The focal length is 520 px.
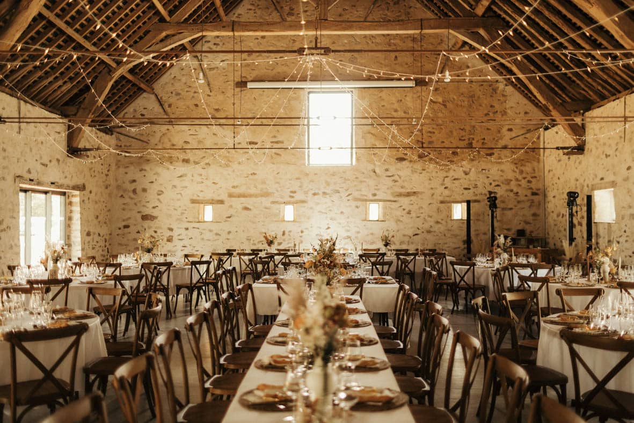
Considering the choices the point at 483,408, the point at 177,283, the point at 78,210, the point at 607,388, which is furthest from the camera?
the point at 78,210

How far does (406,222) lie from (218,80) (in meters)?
6.10

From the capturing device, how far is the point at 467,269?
870cm

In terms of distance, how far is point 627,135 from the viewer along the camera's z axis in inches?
367

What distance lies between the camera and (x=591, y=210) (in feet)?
34.4

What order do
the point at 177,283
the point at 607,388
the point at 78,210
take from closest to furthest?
the point at 607,388
the point at 177,283
the point at 78,210

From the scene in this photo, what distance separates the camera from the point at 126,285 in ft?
27.4

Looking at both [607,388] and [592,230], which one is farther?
[592,230]

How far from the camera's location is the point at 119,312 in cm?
558

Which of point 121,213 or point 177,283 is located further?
point 121,213

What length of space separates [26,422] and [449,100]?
38.8ft

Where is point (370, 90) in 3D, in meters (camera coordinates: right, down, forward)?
(1.37, -3.11, 13.38)

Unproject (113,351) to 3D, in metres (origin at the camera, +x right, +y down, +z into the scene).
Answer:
(-1.75, 1.20, 4.45)

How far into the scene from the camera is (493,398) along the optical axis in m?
3.89

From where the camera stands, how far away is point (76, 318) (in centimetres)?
429

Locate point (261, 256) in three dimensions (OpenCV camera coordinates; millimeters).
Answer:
(-1246, 1001, 11555)

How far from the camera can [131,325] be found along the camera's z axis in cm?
771

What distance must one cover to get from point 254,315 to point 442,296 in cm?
604

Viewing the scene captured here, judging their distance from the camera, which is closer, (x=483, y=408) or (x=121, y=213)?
(x=483, y=408)

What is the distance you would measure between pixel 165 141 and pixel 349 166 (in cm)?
479

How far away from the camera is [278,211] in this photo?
13.3 meters

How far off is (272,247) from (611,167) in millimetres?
7705

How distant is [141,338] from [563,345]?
4.16m
